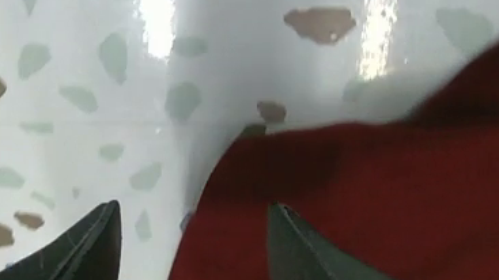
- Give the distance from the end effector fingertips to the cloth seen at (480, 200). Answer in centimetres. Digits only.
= 10.6
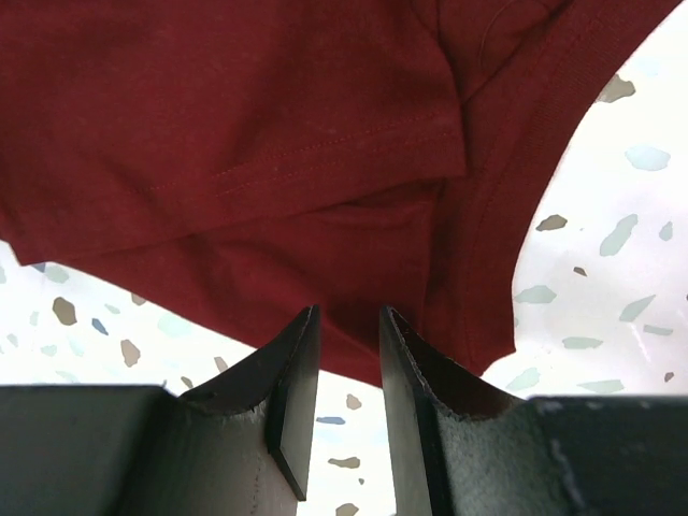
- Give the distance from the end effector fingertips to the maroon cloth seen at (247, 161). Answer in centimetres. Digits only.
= 6.6
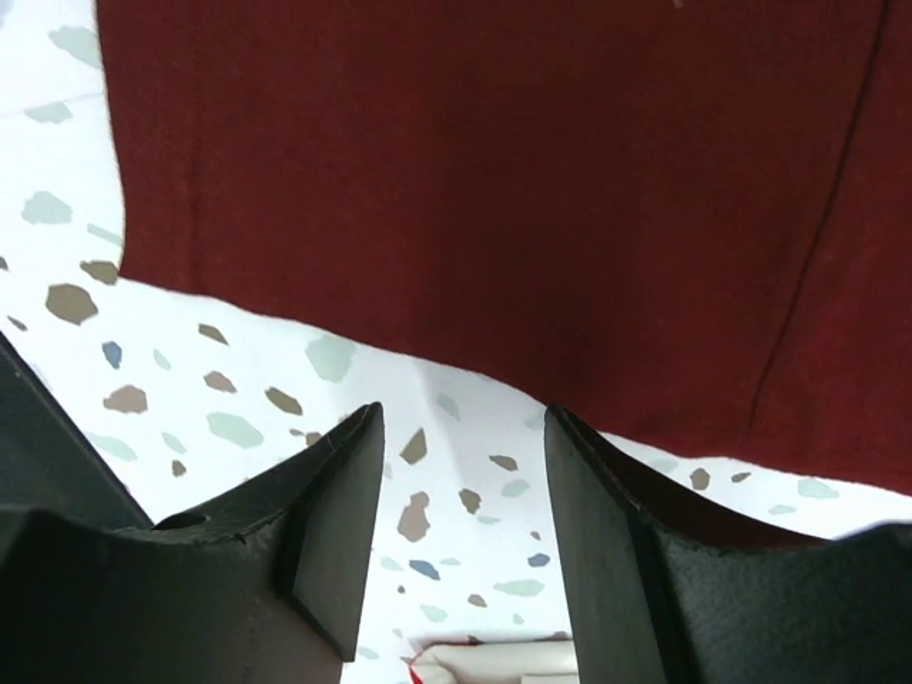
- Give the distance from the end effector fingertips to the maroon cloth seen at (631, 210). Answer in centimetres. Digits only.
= 6.8
